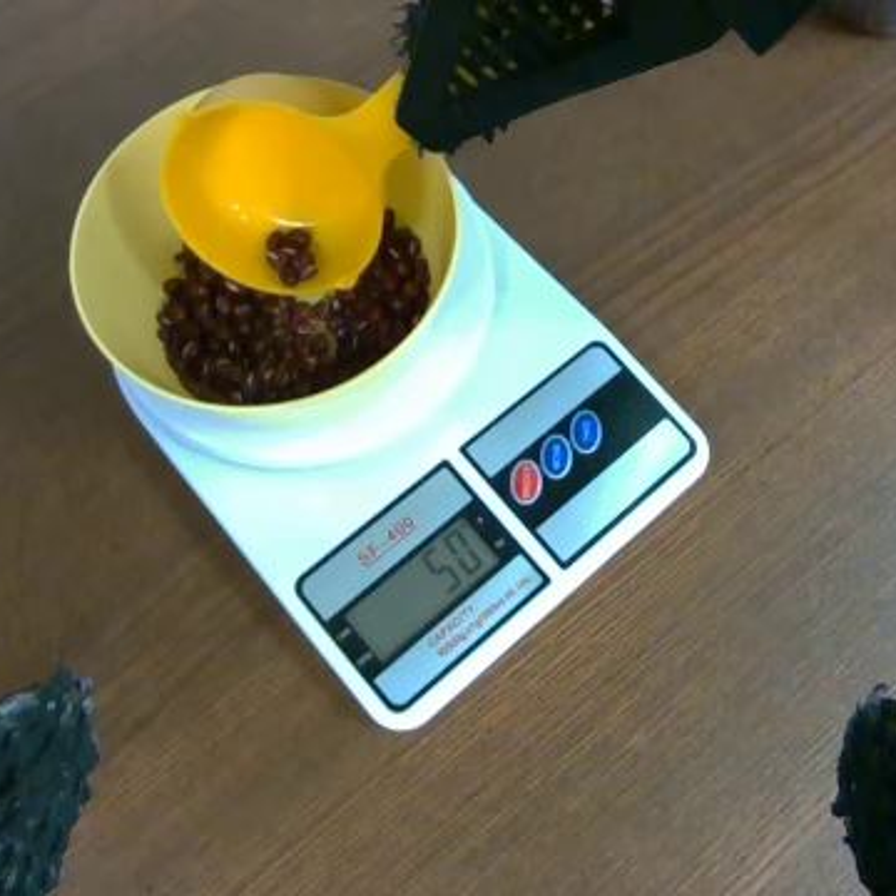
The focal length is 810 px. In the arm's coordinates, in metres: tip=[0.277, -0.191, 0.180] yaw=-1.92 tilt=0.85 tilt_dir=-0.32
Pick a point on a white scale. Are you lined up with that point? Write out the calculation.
White scale: pixel (419, 543)
Where the gripper would land if it went straight down: (495, 766)
Error right in the picture ≈ -0.026 m
Error up in the picture ≈ 0.071 m
Picture right, in the arm's axes = (cos(yaw), sin(yaw)) = (cos(-1.92), sin(-1.92)) = (-0.342, -0.940)
Picture up, in the arm's axes = (-sin(yaw), cos(yaw)) = (0.940, -0.342)
Move = error right * picture right + error up * picture up = -0.026 * (-0.342, -0.940) + 0.071 * (0.940, -0.342) = (0.076, 0.000) m
Target = tip + move = (0.277, -0.191) + (0.076, 0.000) = (0.353, -0.191) m
Distance to move = sqrt(0.076^2 + 0.000^2) = 0.076 m
Lined up (within 0.02 m)? 0.076 >= 0.02, so no
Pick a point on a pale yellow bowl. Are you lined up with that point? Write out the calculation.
Pale yellow bowl: pixel (125, 240)
Where the gripper would land if it went straight down: (495, 766)
Error right in the picture ≈ -0.121 m
Error up in the picture ≈ 0.159 m
Picture right, in the arm's axes = (cos(yaw), sin(yaw)) = (cos(-1.92), sin(-1.92)) = (-0.342, -0.940)
Picture up, in the arm's axes = (-sin(yaw), cos(yaw)) = (0.940, -0.342)
Move = error right * picture right + error up * picture up = -0.121 * (-0.342, -0.940) + 0.159 * (0.940, -0.342) = (0.191, 0.059) m
Target = tip + move = (0.277, -0.191) + (0.191, 0.059) = (0.468, -0.132) m
Distance to move = sqrt(0.191^2 + 0.059^2) = 0.200 m
Lined up (within 0.02 m)? 0.200 >= 0.02, so no
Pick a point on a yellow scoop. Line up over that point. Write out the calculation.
Yellow scoop: pixel (275, 165)
Where the gripper would land if it went straight down: (495, 766)
Error right in the picture ≈ -0.064 m
Error up in the picture ≈ 0.164 m
Picture right, in the arm's axes = (cos(yaw), sin(yaw)) = (cos(-1.92), sin(-1.92)) = (-0.342, -0.940)
Picture up, in the arm's axes = (-sin(yaw), cos(yaw)) = (0.940, -0.342)
Move = error right * picture right + error up * picture up = -0.064 * (-0.342, -0.940) + 0.164 * (0.940, -0.342) = (0.176, 0.004) m
Target = tip + move = (0.277, -0.191) + (0.176, 0.004) = (0.453, -0.187) m
Distance to move = sqrt(0.176^2 + 0.004^2) = 0.176 m
Lined up before the move (within 0.02 m)? 0.176 >= 0.02, so no
